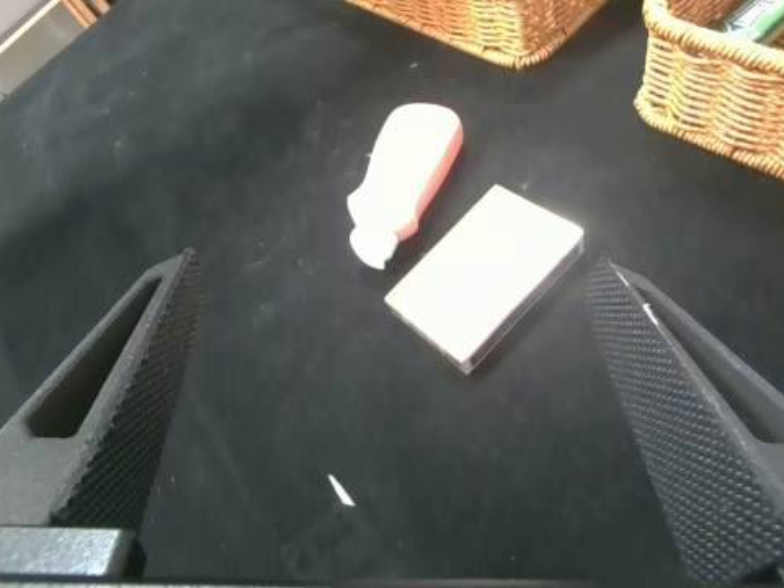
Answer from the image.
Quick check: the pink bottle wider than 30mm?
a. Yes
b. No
a.
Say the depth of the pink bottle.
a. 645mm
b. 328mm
b.
